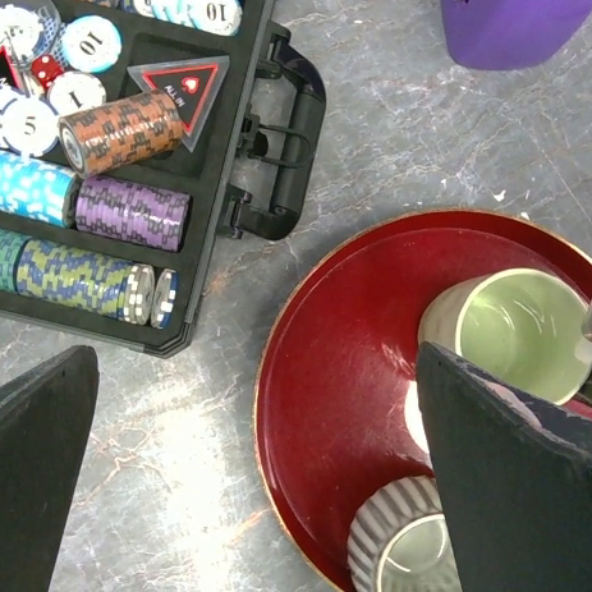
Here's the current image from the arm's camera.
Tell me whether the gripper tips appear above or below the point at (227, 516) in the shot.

In the shot, the gripper tips are above the point at (227, 516).

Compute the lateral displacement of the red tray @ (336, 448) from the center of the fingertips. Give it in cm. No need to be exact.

The off-center distance of the red tray @ (336, 448) from the gripper centerline is 6 cm to the right.

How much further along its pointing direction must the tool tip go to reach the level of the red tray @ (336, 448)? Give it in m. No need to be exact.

The approach-axis offset between the TCP and the red tray @ (336, 448) is 0.09 m.

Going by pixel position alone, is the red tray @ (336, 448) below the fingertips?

Yes.

